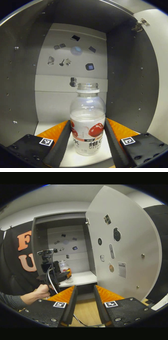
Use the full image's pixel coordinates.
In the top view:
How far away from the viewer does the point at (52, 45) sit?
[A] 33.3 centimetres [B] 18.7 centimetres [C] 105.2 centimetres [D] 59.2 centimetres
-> A
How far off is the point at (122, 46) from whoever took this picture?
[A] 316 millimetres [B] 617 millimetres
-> A
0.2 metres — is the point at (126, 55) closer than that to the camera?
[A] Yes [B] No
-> B
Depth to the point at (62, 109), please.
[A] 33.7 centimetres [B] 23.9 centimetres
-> A
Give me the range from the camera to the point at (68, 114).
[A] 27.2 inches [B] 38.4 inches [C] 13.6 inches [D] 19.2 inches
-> C
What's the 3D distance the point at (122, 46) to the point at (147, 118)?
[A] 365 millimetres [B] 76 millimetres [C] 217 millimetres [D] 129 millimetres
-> A
